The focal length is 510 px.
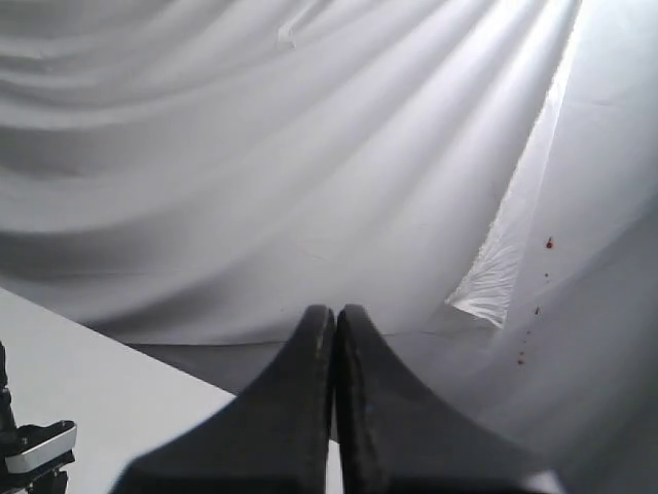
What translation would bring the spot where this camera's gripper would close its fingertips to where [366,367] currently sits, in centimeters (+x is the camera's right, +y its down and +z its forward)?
(0.5, -0.9, -3.2)

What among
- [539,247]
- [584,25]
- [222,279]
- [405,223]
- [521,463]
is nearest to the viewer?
[521,463]

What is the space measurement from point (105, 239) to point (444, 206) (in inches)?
34.73

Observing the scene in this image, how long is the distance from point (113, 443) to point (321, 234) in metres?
0.566

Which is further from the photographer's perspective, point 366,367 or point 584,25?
point 584,25

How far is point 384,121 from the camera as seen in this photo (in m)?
1.052

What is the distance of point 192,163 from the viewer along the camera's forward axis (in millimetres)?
1211

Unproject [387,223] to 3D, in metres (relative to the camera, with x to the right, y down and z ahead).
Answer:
(0.126, -0.005, 1.076)

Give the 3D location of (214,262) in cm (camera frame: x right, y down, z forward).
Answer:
(-27.6, 9.0, 123.5)

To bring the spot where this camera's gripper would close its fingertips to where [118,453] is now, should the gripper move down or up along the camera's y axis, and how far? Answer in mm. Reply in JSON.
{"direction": "down", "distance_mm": 301}

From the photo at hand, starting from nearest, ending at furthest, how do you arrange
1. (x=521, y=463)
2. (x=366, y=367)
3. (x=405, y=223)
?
1. (x=521, y=463)
2. (x=366, y=367)
3. (x=405, y=223)

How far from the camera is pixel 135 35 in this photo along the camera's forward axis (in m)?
1.215

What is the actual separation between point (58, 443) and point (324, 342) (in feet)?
1.917

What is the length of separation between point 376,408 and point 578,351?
1.061 meters

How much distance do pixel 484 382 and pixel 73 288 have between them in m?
1.094

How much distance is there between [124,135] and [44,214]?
0.357 metres

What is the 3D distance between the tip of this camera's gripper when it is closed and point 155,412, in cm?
84.1

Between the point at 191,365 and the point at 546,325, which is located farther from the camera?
the point at 191,365

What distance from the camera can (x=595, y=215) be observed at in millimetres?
942

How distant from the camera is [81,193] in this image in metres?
1.345

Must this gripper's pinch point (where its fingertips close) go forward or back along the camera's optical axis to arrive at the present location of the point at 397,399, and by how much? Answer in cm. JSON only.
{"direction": "back", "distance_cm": 4.5}

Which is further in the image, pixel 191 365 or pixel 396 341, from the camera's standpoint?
pixel 191 365

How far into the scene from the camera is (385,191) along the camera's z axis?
106.7 cm

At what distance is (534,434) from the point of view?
3.436 feet

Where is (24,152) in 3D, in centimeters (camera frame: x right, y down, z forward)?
(-82.3, -19.9, 138.7)

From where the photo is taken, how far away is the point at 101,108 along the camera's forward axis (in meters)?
1.287

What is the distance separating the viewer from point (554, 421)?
40.52 inches
